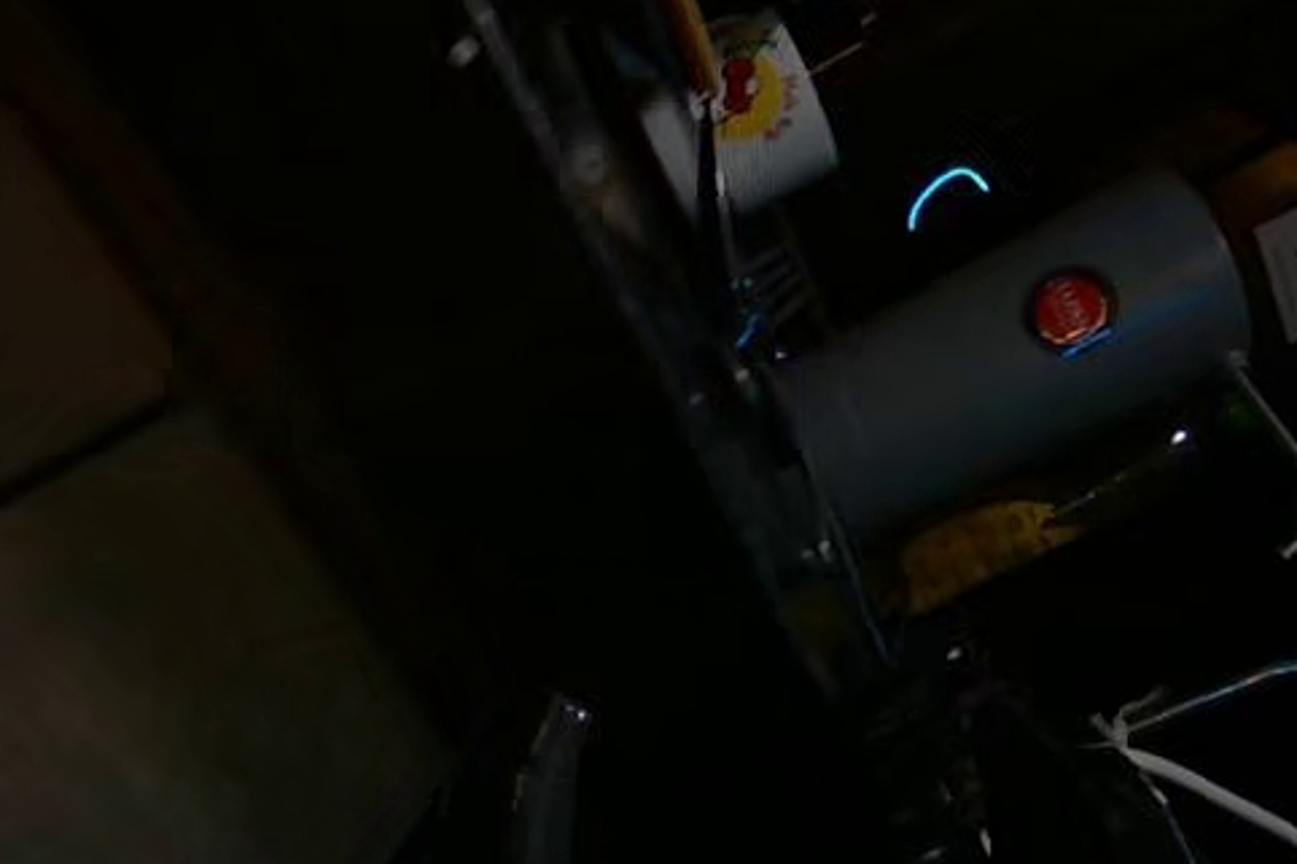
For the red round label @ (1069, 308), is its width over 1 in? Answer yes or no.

Yes.

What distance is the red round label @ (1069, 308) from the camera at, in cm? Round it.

~62 cm.

